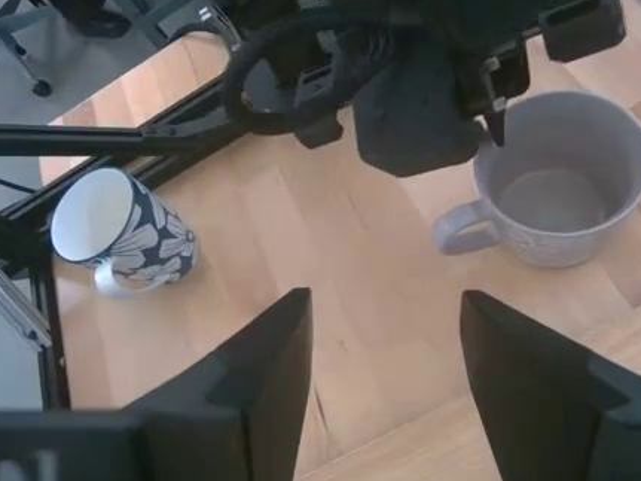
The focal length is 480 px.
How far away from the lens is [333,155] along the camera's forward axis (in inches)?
18.39

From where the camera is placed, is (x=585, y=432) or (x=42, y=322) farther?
(x=42, y=322)

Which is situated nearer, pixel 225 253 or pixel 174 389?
pixel 174 389

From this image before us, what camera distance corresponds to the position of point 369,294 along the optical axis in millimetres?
405

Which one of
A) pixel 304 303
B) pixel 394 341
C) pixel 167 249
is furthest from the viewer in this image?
pixel 167 249

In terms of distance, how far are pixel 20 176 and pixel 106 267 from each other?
11.45 inches

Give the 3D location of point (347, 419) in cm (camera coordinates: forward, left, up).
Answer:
(37.6, -2.1, -13.7)

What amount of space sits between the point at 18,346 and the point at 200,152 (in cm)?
27.9

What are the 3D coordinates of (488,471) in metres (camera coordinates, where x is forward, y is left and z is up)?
(0.294, -0.103, -0.141)

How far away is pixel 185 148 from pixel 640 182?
401mm

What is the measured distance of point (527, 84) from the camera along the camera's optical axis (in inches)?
9.73

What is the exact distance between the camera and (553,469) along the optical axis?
0.229 feet

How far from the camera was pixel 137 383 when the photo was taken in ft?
1.51

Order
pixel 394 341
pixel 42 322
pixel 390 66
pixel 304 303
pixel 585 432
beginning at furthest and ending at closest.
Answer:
pixel 42 322 → pixel 394 341 → pixel 390 66 → pixel 304 303 → pixel 585 432

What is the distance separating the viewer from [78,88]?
2.00 metres

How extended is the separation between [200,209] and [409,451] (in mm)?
312

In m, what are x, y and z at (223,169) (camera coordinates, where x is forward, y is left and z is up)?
(0.512, 0.099, 0.074)

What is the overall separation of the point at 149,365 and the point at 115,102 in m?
0.34

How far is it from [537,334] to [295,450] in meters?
0.05

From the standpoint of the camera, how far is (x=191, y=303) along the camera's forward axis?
0.47 m

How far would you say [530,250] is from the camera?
0.33 meters

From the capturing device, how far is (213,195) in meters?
0.51

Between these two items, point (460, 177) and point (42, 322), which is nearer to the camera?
point (460, 177)
